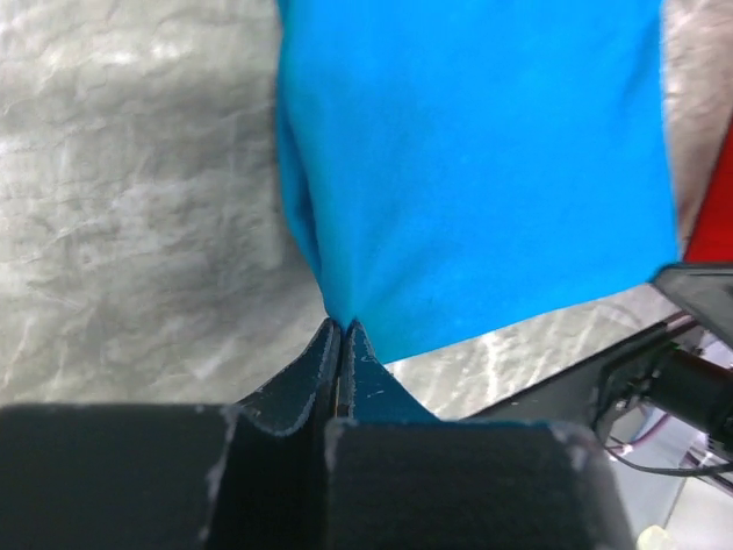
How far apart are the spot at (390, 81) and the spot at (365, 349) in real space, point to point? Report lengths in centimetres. ~11.5 centimeters
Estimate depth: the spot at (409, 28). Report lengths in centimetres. ~17.6 centimeters
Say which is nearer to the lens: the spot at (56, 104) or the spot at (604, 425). the spot at (56, 104)
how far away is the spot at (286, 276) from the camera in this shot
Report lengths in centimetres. ~18.6 centimeters
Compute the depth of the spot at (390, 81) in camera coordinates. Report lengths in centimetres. ~17.9 centimeters
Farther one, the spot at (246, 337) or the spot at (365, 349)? the spot at (246, 337)
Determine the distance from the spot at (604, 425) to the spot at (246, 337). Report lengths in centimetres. ~38.3 centimeters
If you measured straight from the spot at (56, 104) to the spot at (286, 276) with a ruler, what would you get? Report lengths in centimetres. ~9.4 centimeters
